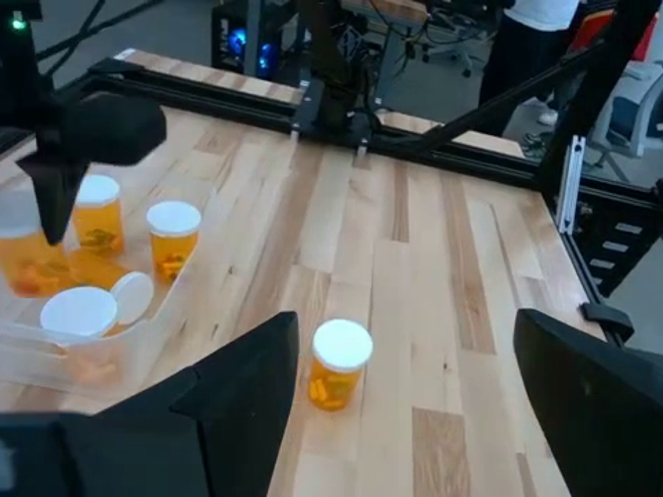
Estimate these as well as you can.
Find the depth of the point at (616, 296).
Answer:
192.2 centimeters
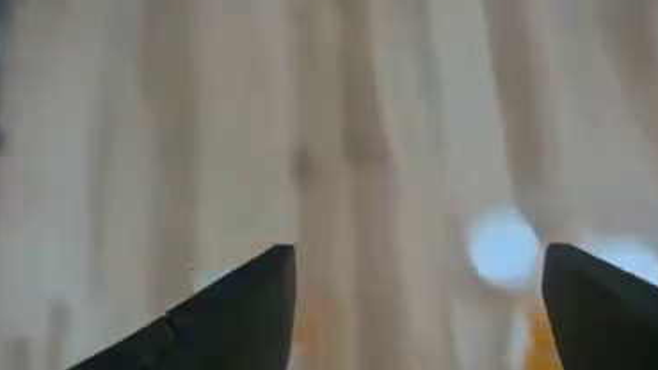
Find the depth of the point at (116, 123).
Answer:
55.3 centimeters
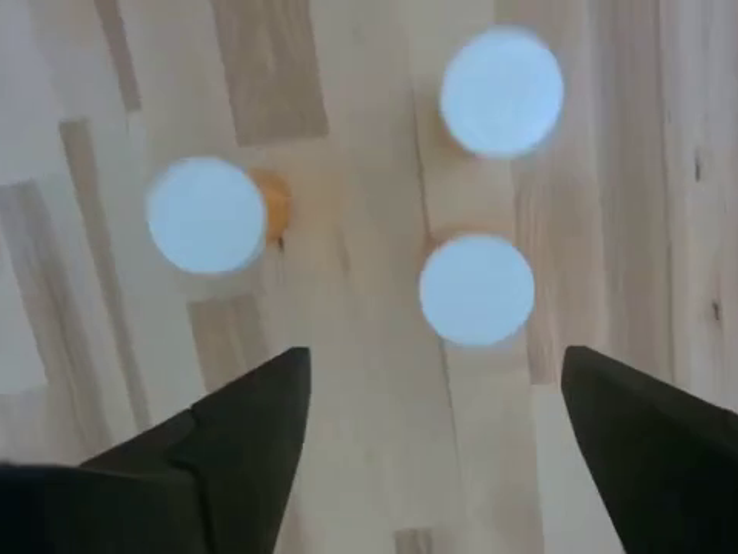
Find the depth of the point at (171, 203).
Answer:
19.4 centimeters
